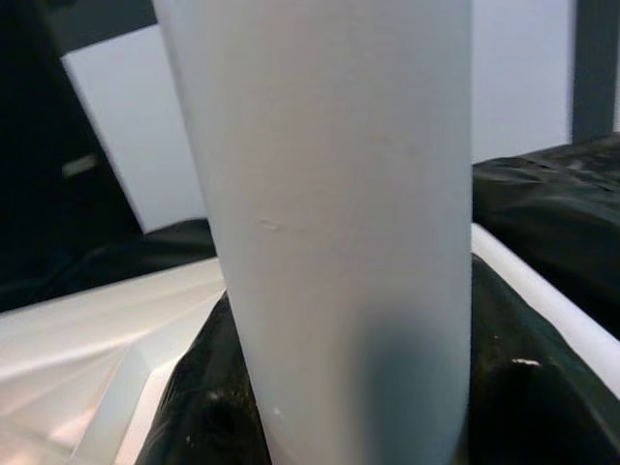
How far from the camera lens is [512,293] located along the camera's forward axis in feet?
0.219

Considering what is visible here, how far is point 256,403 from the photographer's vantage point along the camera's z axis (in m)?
0.062

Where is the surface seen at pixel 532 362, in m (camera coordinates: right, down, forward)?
(0.032, 0.019, 0.056)

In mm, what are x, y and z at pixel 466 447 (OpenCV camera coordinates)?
(25, 35, 62)

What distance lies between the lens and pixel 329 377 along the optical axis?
55 millimetres

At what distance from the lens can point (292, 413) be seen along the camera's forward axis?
0.193 feet

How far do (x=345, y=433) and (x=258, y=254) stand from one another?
0.095 feet

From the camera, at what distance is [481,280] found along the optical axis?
0.228 feet

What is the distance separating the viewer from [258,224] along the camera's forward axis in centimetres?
5.5

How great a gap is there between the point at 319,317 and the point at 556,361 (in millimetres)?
35

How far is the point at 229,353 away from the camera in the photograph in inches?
2.40

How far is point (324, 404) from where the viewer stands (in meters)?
0.056

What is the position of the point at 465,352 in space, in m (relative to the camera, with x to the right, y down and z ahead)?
(0.023, 0.019, 0.059)

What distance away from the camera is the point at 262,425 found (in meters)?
0.062

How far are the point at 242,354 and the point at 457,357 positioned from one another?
1.28 inches
